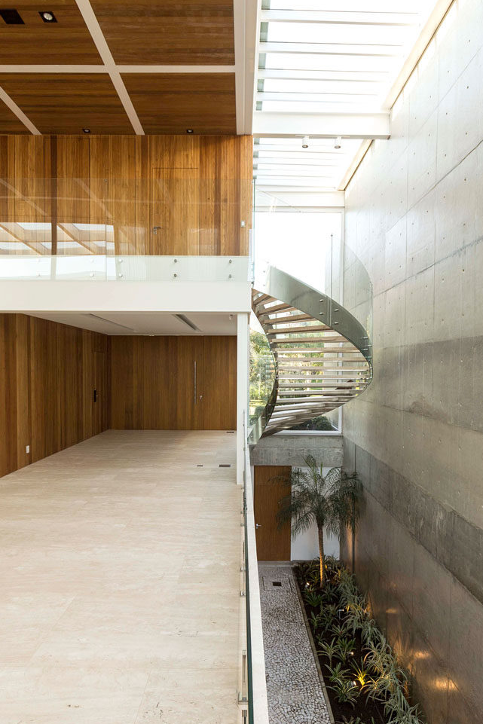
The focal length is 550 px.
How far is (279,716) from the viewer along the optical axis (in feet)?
23.0

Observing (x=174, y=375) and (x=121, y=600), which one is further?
(x=174, y=375)

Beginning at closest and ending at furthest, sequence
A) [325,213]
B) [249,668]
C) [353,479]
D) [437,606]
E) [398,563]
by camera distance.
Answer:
1. [249,668]
2. [437,606]
3. [398,563]
4. [353,479]
5. [325,213]

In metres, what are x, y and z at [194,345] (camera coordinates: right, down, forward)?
(-1.09, -0.38, 12.82)

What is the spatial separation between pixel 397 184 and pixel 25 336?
5.98 meters

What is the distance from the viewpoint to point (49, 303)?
275 inches

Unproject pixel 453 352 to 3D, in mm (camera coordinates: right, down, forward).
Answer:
(2209, -98, 5741)

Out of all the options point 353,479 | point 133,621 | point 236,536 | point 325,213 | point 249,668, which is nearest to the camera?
point 249,668

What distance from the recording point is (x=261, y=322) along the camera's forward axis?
8572 mm

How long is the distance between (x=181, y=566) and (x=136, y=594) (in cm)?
56

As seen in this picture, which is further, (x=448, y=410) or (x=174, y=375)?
(x=174, y=375)

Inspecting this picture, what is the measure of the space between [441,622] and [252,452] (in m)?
6.81

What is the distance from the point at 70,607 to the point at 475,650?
12.2 ft

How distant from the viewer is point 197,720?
2.51 m

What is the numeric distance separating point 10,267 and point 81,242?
3.15 ft

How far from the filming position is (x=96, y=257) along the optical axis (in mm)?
7110

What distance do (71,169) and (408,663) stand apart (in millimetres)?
8304

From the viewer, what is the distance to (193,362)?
1279 cm

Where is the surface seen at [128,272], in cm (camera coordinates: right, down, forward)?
(-144, -114, 707)

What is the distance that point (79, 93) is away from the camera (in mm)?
6933

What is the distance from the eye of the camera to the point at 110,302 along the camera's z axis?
23.0 ft

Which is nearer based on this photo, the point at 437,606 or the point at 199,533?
the point at 199,533

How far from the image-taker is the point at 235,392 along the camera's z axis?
1278cm
